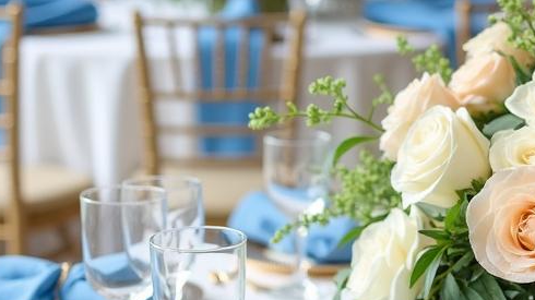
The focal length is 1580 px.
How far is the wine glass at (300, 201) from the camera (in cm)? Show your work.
Edges: (296, 125), (296, 299)
True size ≈ 22.2 cm
Size in pixels = 299 − 125 = 174 px
Distance = focal length × true size / size in pixels = 1580 × 22.2 / 174 = 201.6 cm
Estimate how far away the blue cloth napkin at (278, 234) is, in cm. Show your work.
Edges: (232, 211), (351, 250)
True size ≈ 16.4 cm
Size in pixels = √((351 − 232)² + (250 − 211)²) = 125 px
Distance = focal length × true size / size in pixels = 1580 × 16.4 / 125 = 207.3 cm
